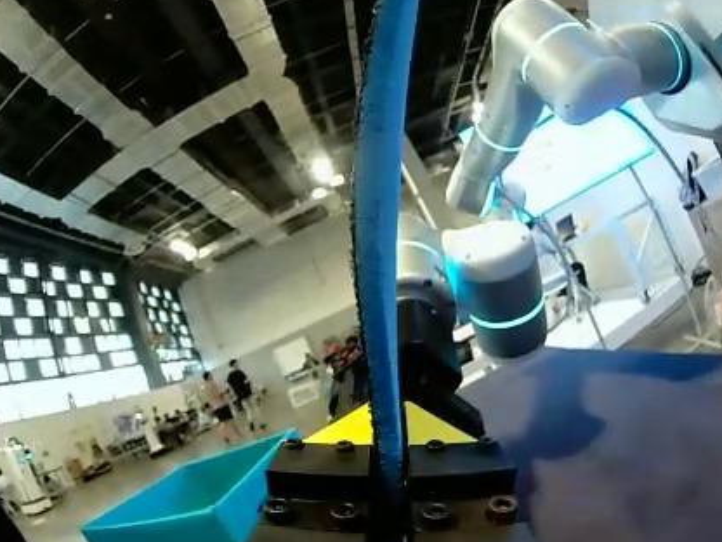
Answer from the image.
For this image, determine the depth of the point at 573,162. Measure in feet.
Roughly 5.6 feet.
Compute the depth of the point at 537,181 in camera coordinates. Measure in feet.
5.9 feet.
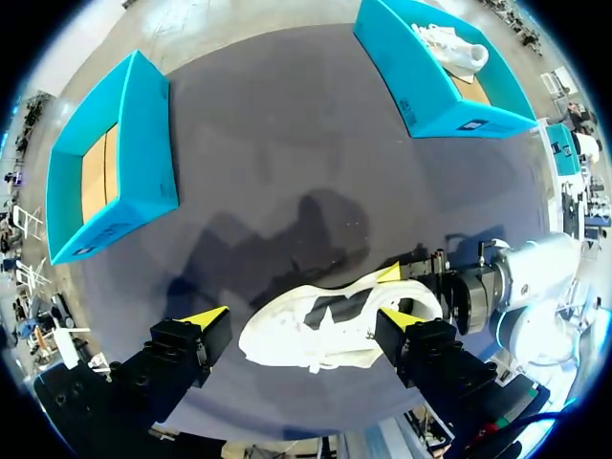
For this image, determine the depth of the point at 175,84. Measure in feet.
Roughly 0.9 feet.
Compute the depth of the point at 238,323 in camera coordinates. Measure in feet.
1.0 feet.
